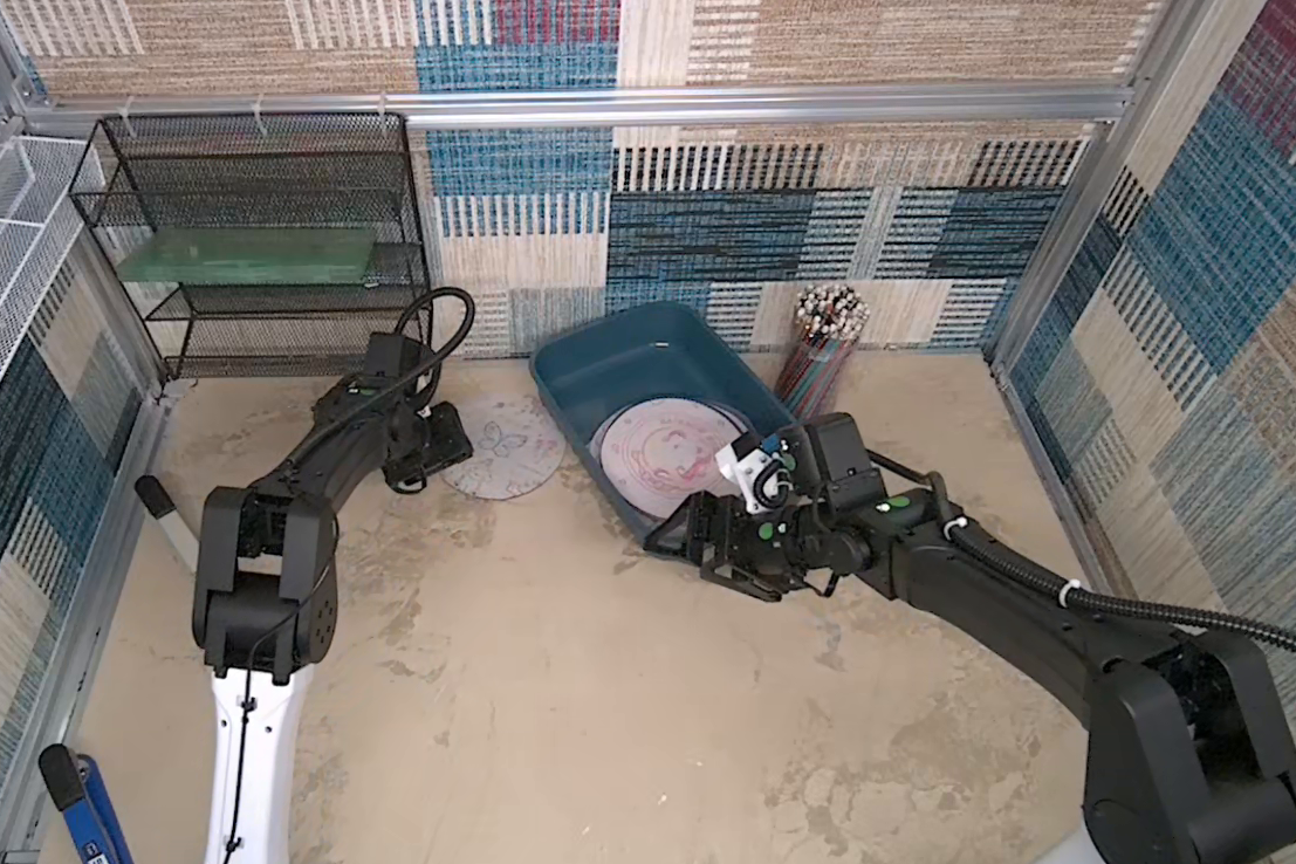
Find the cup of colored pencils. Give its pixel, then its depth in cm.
(830, 316), 102.9 cm
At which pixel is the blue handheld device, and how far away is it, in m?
(74, 779), 0.837 m
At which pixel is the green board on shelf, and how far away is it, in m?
(176, 256), 0.997 m
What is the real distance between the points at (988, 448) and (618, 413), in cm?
48.9
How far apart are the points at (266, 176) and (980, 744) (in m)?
0.999
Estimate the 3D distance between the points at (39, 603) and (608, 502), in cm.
65.5
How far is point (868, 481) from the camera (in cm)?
71.6
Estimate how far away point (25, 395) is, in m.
0.979
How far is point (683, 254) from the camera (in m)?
1.149
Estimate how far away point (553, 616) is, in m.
0.996
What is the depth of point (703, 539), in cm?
78.6
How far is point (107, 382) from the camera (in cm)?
116.8
